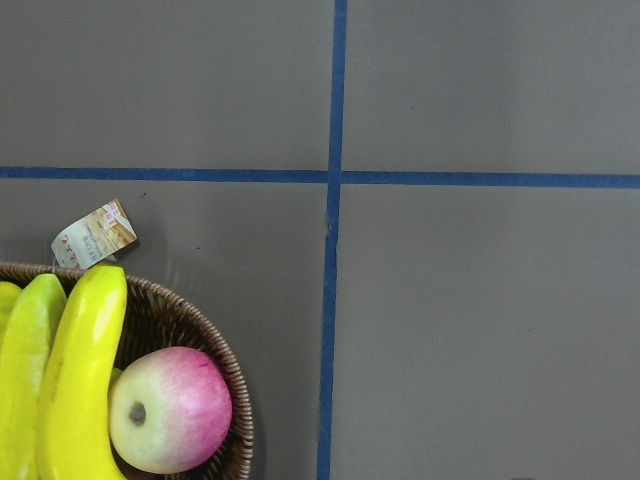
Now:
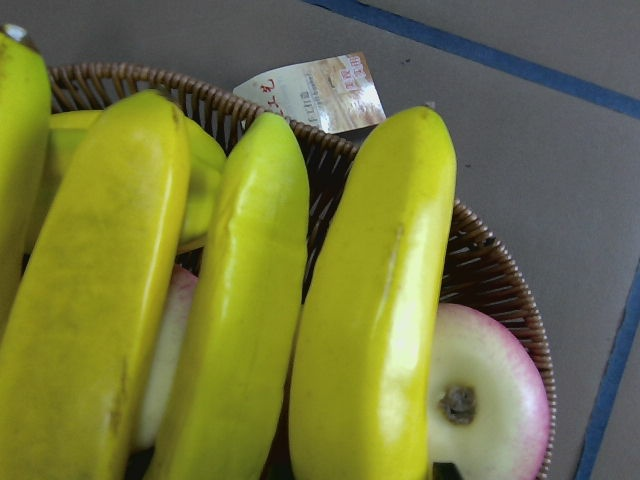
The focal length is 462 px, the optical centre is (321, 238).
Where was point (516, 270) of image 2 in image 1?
[201, 316]
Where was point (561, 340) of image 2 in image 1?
[288, 345]
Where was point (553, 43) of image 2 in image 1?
[231, 152]
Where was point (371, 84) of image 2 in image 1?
[124, 217]
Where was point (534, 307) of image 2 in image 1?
[217, 335]
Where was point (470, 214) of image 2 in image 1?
[165, 294]
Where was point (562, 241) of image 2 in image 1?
[271, 279]
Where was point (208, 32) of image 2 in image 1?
[28, 215]
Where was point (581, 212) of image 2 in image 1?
[278, 257]
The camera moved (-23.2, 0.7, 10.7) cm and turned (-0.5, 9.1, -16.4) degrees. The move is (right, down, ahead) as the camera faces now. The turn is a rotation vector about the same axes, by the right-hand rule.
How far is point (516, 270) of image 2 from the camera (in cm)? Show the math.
In image 1: (201, 316)
Lens distortion: small
Corrected for the turn = (201, 316) rotated by (0.5, -9.1, 16.4) degrees = (102, 266)
Parallax in x = 102 - 516 = -414 px
Pixels from centre = 102 - 321 = -219 px
Depth = (focal length · move right - pixels from centre · move ahead) / parallax = (462 · (-23.2) - (-219) · 10.7) / (-414) = (-10718.4 - (-2343.3)) / (-414) = -8375.1 / (-414) = 20.2 cm
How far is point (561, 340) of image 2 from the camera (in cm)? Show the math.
In image 1: (288, 345)
Lens distortion: small
Corrected for the turn = (288, 345) rotated by (0.5, -9.1, 16.4) degrees = (184, 319)
Parallax in x = 184 - 561 = -377 px
Pixels from centre = 184 - 321 = -137 px
Depth = (focal length · move right - pixels from centre · move ahead) / parallax = (462 · (-23.2) - (-137) · 10.7) / (-377) = (-10718.4 - (-1465.9)) / (-377) = -9252.5 / (-377) = 24.5 cm
